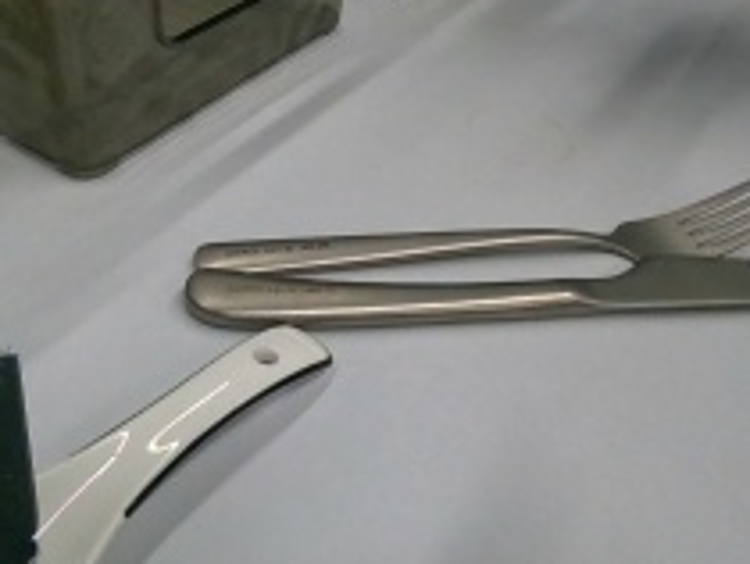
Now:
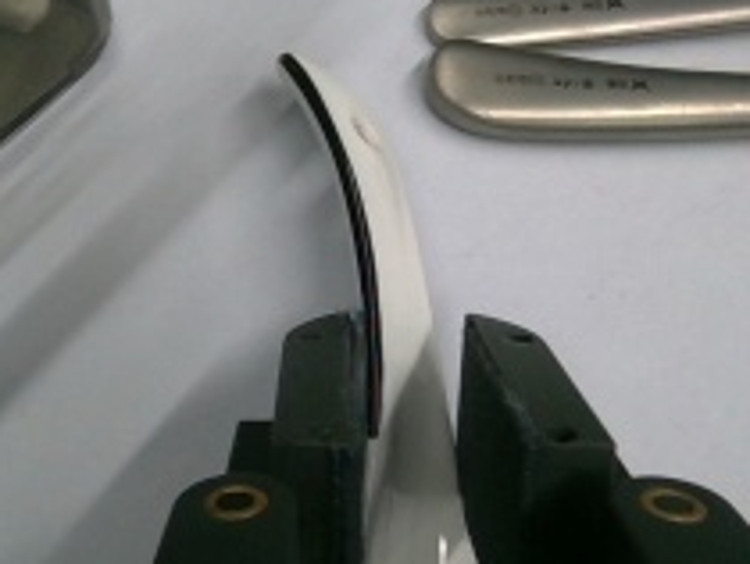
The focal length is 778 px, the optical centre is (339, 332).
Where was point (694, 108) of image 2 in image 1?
[373, 305]
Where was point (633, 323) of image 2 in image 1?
[315, 441]
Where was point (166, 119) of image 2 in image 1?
[3, 321]
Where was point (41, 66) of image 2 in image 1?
out of view
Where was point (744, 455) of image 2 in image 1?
[389, 527]
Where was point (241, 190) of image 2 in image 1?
[46, 362]
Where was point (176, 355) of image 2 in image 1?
out of view
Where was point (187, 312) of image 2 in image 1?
out of view
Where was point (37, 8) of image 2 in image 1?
out of view
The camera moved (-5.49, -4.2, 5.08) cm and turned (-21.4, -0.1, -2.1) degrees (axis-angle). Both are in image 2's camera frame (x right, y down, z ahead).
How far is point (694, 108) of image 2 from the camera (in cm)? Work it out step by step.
In image 1: (373, 305)
Lens distortion: small
Corrected for the turn = (373, 305) rotated by (21.4, 0.1, 2.1) degrees = (384, -3)
Shift in x = 384 − 694 = -310 px
Pixels from centre = 384 − 339 = 45 px
Depth = (focal length × move right − pixels from centre × move ahead) ÷ shift = (778 × (-5.49) − 45 × 5.08) ÷ (-310) = (-4271.22 − 228.6) ÷ (-310) = -4499.82 ÷ (-310) = 14.5 cm
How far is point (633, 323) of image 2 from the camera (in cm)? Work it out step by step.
In image 1: (315, 441)
Lens distortion: small
Corrected for the turn = (315, 441) rotated by (21.4, 0.1, 2.1) degrees = (317, 145)
Shift in x = 317 − 633 = -316 px
Pixels from centre = 317 − 339 = -22 px
Depth = (focal length × move right − pixels from centre × move ahead) ÷ shift = (778 × (-5.49) − (-22) × 5.08) ÷ (-316) = (-4271.22 − (-111.76)) ÷ (-316) = -4159.46 ÷ (-316) = 13.2 cm
